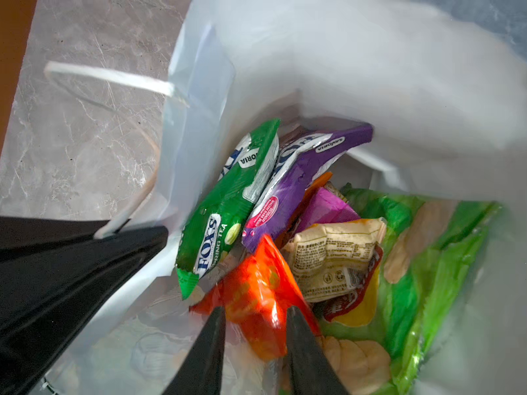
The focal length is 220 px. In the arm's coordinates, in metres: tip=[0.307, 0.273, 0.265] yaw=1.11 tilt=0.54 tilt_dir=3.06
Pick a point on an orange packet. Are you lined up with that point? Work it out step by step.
Orange packet: pixel (257, 291)
Where the gripper would land: (270, 275)
Gap right in the picture ≈ -0.009 m
Gap up in the picture ≈ -0.010 m
Picture right, in the arm's axes = (cos(yaw), sin(yaw)) = (cos(1.11), sin(1.11)) = (0.445, 0.896)
Picture up, in the arm's axes = (-sin(yaw), cos(yaw)) = (-0.896, 0.445)
Move = gap right × picture right + gap up × picture up = -0.009 × (0.445, 0.896) + (-0.010) × (-0.896, 0.445) = (0.005, -0.013) m
New position = tip + move = (0.307, 0.273) + (0.005, -0.013) = (0.312, 0.260) m
Length of the move = √(0.005² + (-0.013)²) = 0.014 m
Lined up (within 0.02 m)? 0.014 < 0.02, so yes
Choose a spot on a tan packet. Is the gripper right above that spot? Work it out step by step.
Tan packet: pixel (327, 254)
Where the gripper would land: (270, 275)
Gap right in the picture ≈ 0.041 m
Gap up in the picture ≈ 0.003 m
Picture right, in the arm's axes = (cos(yaw), sin(yaw)) = (cos(1.11), sin(1.11)) = (0.445, 0.896)
Picture up, in the arm's axes = (-sin(yaw), cos(yaw)) = (-0.896, 0.445)
Move = gap right × picture right + gap up × picture up = 0.041 × (0.445, 0.896) + 0.003 × (-0.896, 0.445) = (0.016, 0.038) m
New position = tip + move = (0.307, 0.273) + (0.016, 0.038) = (0.323, 0.311) m
Length of the move = √(0.016² + 0.038²) = 0.041 m
Lined up (within 0.02 m)? 0.041 ≥ 0.02, so no
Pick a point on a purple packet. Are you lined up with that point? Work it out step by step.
Purple packet: pixel (309, 154)
Where the gripper would land: (270, 275)
Gap right in the picture ≈ 0.028 m
Gap up in the picture ≈ 0.081 m
Picture right, in the arm's axes = (cos(yaw), sin(yaw)) = (cos(1.11), sin(1.11)) = (0.445, 0.896)
Picture up, in the arm's axes = (-sin(yaw), cos(yaw)) = (-0.896, 0.445)
Move = gap right × picture right + gap up × picture up = 0.028 × (0.445, 0.896) + 0.081 × (-0.896, 0.445) = (-0.060, 0.061) m
New position = tip + move = (0.307, 0.273) + (-0.060, 0.061) = (0.247, 0.334) m
Length of the move = √((-0.060)² + 0.061²) = 0.086 m
Lined up (within 0.02 m)? 0.086 ≥ 0.02, so no
